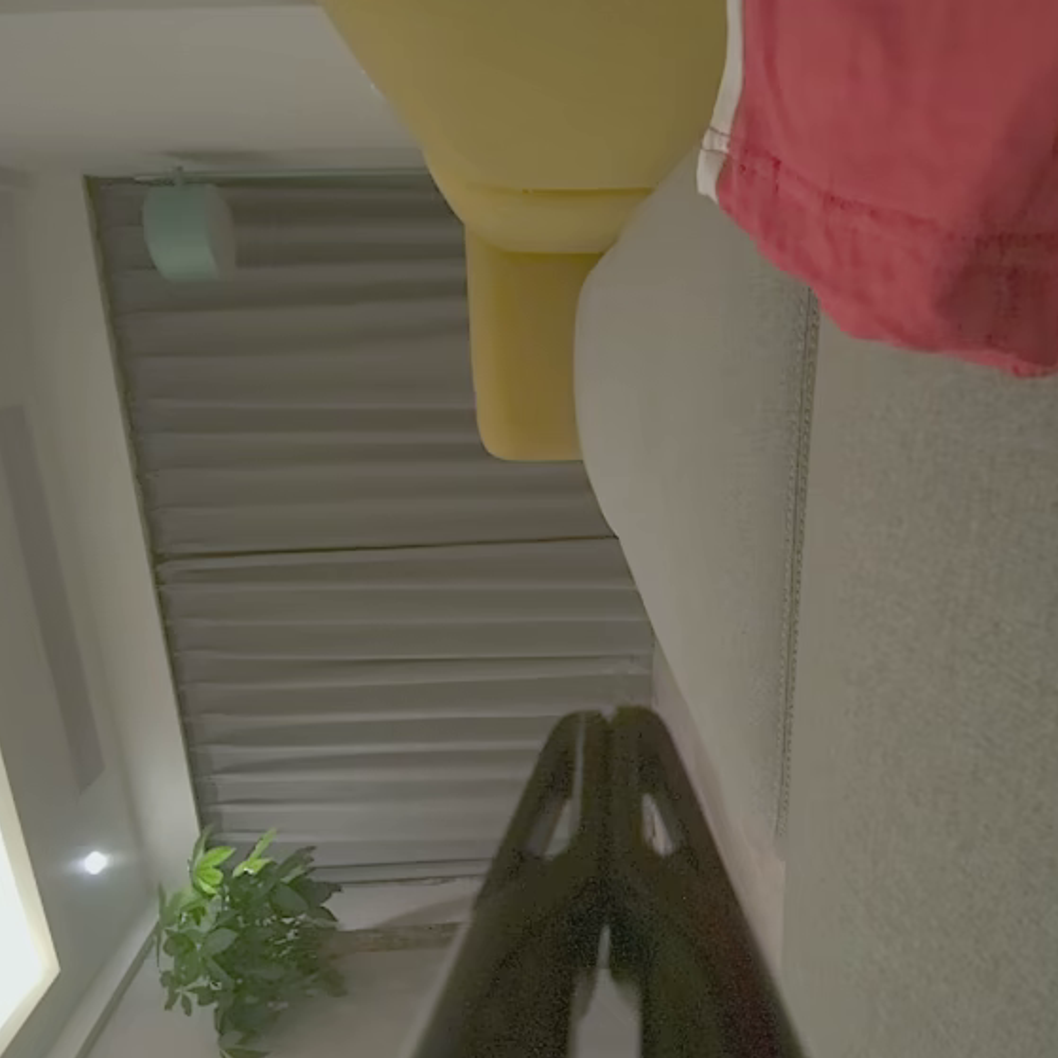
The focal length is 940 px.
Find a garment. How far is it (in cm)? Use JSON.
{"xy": [954, 150], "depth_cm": 14.6}
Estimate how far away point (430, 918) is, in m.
3.99
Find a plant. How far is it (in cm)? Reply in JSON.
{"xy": [248, 922], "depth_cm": 355.2}
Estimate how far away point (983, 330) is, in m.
0.14
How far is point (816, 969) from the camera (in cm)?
37.9
